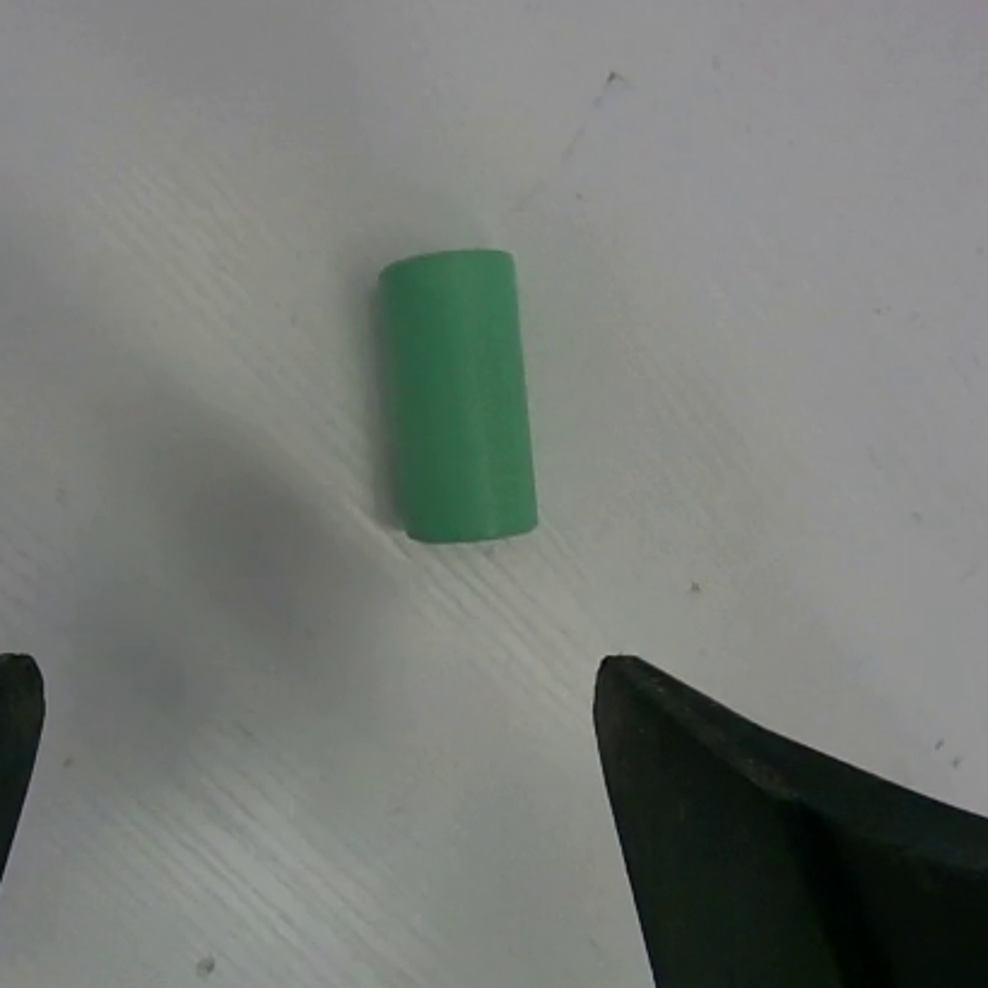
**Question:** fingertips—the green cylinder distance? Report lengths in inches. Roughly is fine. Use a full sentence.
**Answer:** Distance from the claw tips to the green cylinder is estimated at 3 inches.

